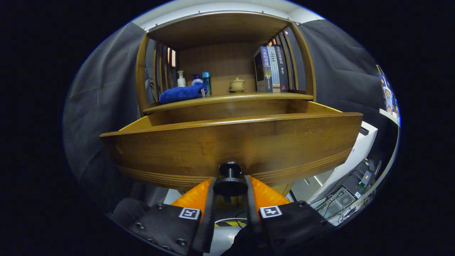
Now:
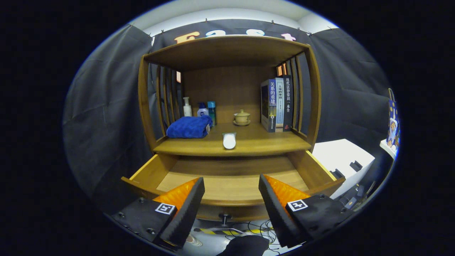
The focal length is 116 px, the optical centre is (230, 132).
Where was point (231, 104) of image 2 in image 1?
[226, 74]
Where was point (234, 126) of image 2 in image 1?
[230, 93]
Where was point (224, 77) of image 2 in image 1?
[218, 53]
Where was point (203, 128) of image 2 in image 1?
[197, 89]
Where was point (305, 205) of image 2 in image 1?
on the gripper
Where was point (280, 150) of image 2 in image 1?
[279, 94]
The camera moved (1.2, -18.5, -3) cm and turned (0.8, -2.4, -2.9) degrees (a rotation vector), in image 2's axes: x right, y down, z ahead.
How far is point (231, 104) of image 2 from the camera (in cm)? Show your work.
Same point in image 1: (226, 74)
Lens distortion: too large to triangulate
Estimated depth ~ 60.3 cm
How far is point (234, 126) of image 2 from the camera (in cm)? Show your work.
Same point in image 1: (230, 93)
Lens distortion: too large to triangulate
Estimated depth ~ 57.6 cm
